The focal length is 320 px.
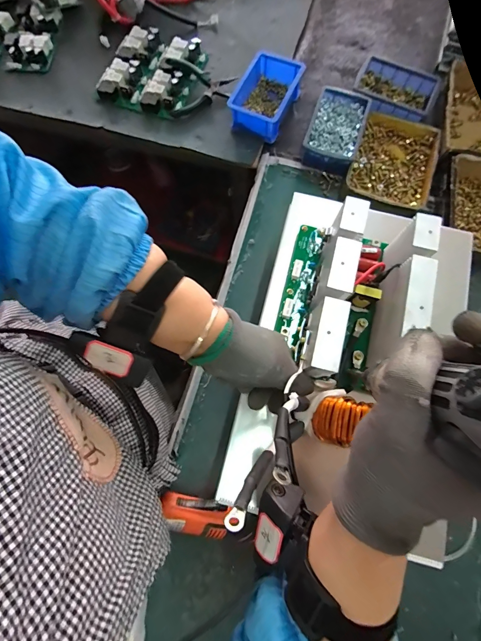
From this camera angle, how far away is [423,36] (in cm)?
68.1

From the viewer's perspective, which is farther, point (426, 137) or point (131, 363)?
point (426, 137)

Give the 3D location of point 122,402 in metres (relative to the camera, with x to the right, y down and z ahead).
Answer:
(-0.133, 0.092, 0.361)

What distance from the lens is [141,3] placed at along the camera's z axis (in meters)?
0.663

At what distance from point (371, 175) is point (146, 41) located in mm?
550

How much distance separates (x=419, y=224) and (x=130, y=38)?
0.732 meters

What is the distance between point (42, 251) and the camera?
0.210 metres

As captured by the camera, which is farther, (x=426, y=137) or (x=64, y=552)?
(x=426, y=137)

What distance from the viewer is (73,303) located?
0.733 ft

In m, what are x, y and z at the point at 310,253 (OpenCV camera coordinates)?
(0.091, -0.087, 0.406)

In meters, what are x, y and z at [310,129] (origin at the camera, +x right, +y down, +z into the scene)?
(0.129, -0.351, 0.573)

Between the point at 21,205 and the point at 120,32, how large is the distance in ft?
2.437

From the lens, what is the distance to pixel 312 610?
0.207m

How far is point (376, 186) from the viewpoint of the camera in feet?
1.868

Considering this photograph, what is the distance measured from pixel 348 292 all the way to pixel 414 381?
0.165 m

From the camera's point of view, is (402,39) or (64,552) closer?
(64,552)

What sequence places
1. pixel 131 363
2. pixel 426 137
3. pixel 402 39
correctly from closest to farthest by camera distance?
pixel 131 363
pixel 426 137
pixel 402 39

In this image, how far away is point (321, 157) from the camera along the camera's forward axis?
0.562 metres

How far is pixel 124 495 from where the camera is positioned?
0.254m

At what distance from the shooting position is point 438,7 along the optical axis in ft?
2.264

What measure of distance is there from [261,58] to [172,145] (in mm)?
239

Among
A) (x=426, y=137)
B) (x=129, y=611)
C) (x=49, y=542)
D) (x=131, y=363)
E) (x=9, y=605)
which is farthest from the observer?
(x=426, y=137)

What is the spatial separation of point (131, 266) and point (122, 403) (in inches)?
7.46
